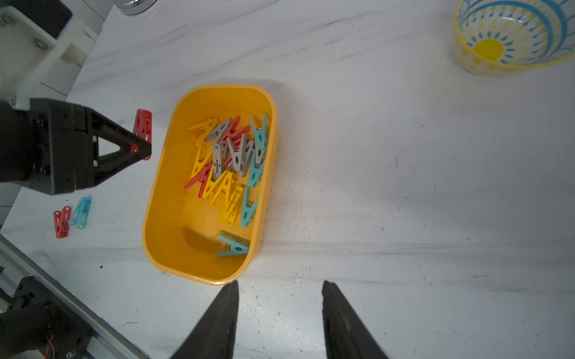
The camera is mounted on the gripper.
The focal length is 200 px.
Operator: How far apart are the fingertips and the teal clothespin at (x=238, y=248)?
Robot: It's 8.3 in.
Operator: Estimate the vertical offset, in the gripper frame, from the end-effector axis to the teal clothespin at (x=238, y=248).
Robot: The up/down offset of the teal clothespin at (x=238, y=248) from the tool axis, in the gripper's frame, is 4.9 in down.
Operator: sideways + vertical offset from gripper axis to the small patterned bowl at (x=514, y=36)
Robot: You'd move 12.2 in to the right and 5.0 in up.
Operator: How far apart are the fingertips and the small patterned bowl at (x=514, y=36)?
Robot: It's 16.7 in.
